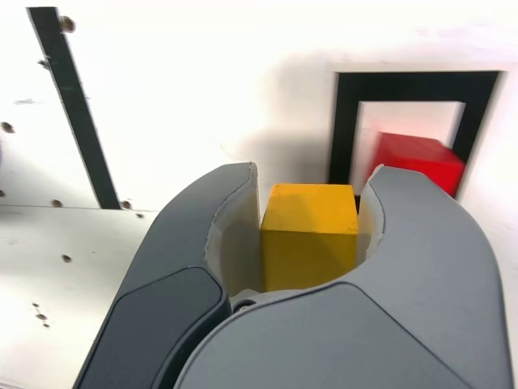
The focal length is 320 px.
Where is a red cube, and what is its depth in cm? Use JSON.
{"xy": [417, 159], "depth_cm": 18.0}
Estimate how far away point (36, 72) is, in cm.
21.4
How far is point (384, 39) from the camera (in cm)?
18.3
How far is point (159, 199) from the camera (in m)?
0.261
